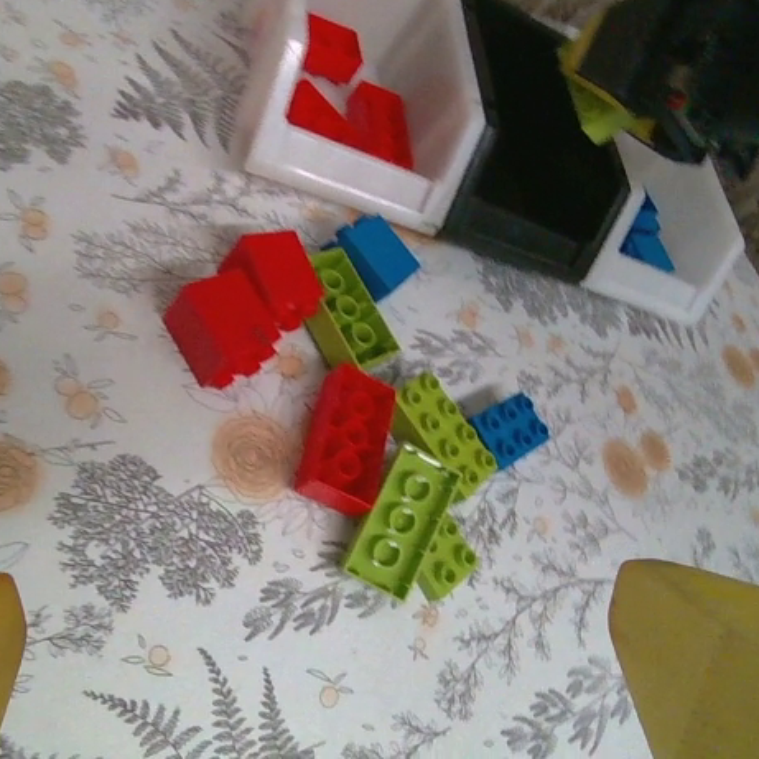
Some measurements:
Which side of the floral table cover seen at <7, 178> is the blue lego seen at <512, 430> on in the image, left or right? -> Right.
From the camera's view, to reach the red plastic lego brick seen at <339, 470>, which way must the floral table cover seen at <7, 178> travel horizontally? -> Right.
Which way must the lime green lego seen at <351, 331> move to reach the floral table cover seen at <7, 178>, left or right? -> Left.
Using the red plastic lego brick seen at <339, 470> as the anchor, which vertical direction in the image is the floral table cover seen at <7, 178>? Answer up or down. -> Up.
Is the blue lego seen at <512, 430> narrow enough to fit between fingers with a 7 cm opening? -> Yep.
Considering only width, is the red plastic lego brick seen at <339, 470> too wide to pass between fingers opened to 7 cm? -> Nope.
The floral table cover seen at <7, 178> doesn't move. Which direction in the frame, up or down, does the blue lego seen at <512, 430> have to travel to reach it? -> Up.
